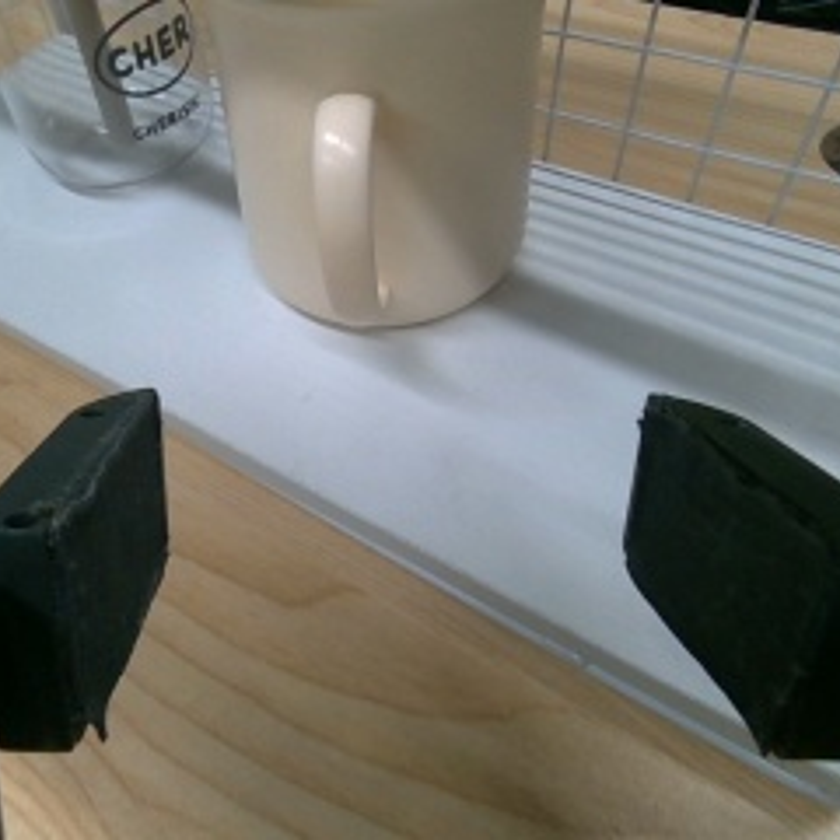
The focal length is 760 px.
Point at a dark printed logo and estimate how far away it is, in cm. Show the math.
Position in the image: (141, 54)
Endpoints: (96, 49), (190, 49)
Size in pixels = 190 - 96 = 94 px
Real size ~ 3.1 cm
Depth = focal length * real size / size in pixels = 760 * 3.1 / 94 = 25.1 cm
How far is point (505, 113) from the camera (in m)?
0.180
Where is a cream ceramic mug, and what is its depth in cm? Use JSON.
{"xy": [379, 89], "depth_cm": 16.2}
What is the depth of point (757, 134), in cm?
28.9
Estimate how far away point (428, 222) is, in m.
0.189
